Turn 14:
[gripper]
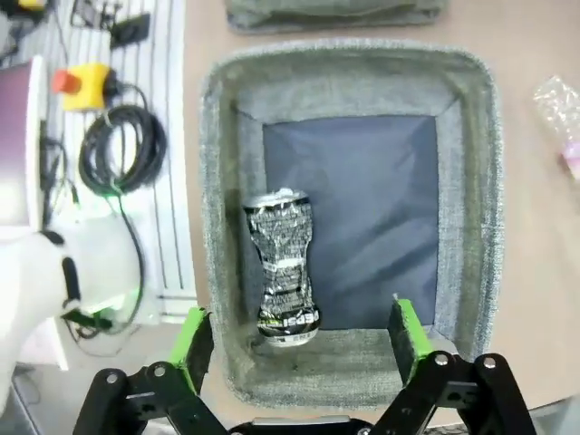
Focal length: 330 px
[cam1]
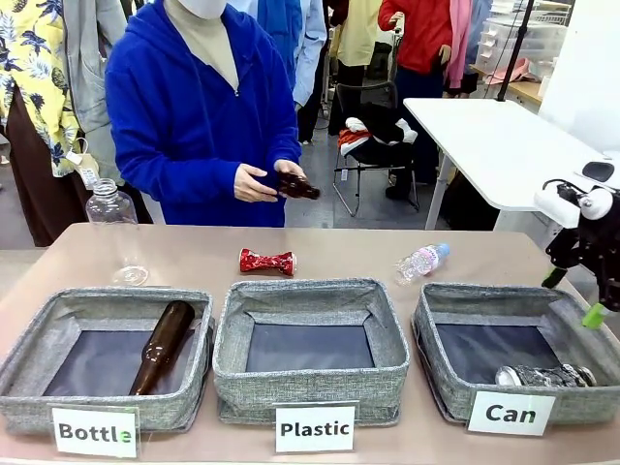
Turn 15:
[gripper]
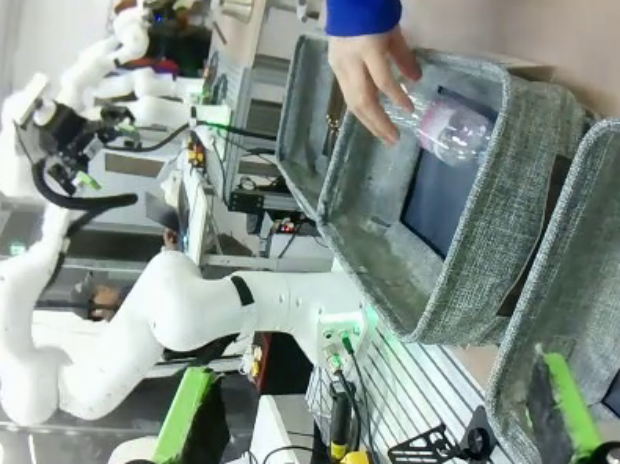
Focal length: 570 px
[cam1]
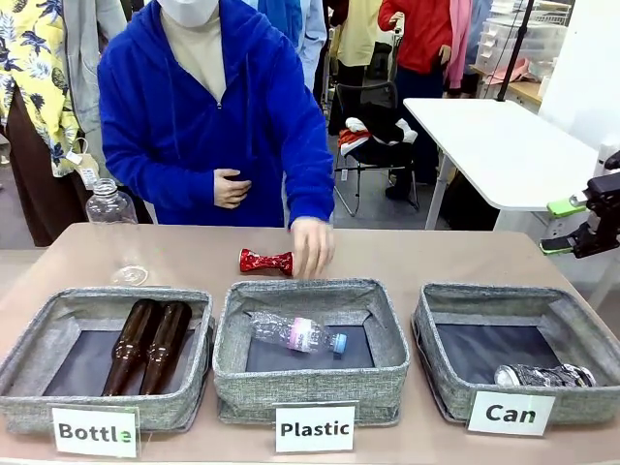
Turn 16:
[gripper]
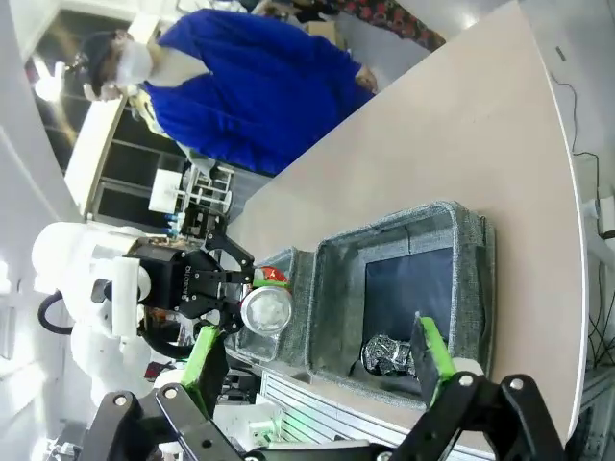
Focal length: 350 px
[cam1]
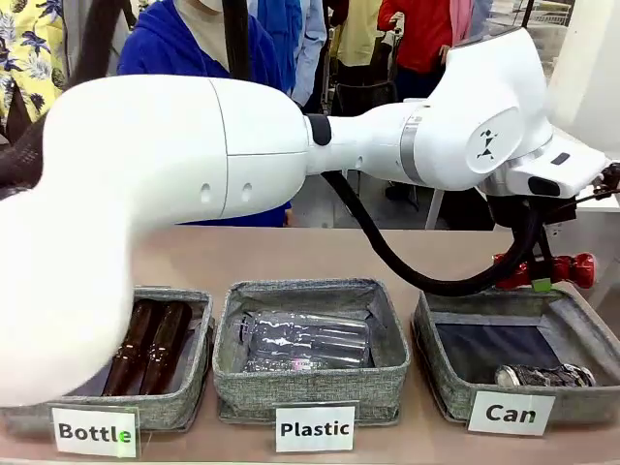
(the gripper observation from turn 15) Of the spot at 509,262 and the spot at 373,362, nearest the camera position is the spot at 509,262.
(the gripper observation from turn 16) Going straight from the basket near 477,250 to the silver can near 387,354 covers 174 mm.
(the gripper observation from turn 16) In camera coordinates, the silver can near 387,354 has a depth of 422 mm.
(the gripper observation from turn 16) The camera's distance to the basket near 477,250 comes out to 351 mm.
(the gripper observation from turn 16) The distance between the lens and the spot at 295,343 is 588 mm.
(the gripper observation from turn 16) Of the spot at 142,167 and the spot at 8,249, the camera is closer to the spot at 8,249.
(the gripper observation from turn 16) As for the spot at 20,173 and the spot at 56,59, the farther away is the spot at 56,59.
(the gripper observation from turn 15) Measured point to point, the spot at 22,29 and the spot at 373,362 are 5084 mm apart.
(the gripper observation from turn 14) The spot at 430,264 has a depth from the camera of 292 mm.
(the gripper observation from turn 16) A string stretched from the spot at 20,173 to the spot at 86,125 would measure 2015 mm.
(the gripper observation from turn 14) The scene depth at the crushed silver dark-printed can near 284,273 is 274 mm.
